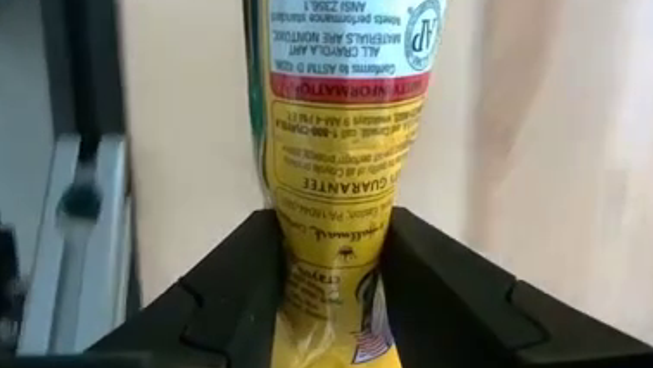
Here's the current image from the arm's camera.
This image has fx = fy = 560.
> distance the spot at (570,102) and the spot at (640,139)
(Unit: centimetres) Digits only.
2.6
> In this picture, how far from the camera is the spot at (648,85) (centimetres)? Digits only.
16.8
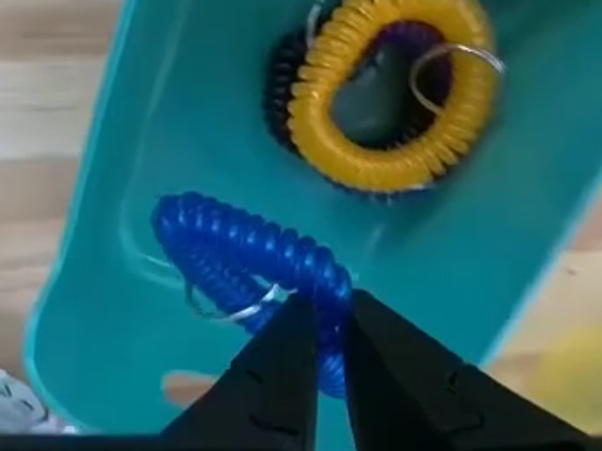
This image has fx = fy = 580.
> distance the spot at (450,144) and the spot at (139,329)
(Unit: centimetres) Digits only.
10.1
> In this picture, how far from the camera is the spot at (366,0) (centimetres)? Digits only.
12.7
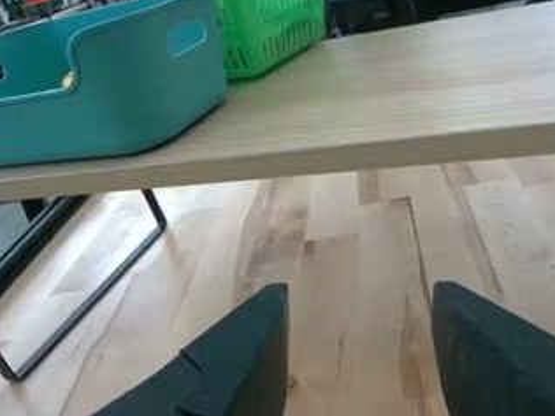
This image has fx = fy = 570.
> distance the spot at (181,229) and the spot at (255,315)
(Unit: centimetres) Digits only.
43.6
> In this picture, how far from the camera is the spot at (450,39) (centimetres)? Digits only.
30.2
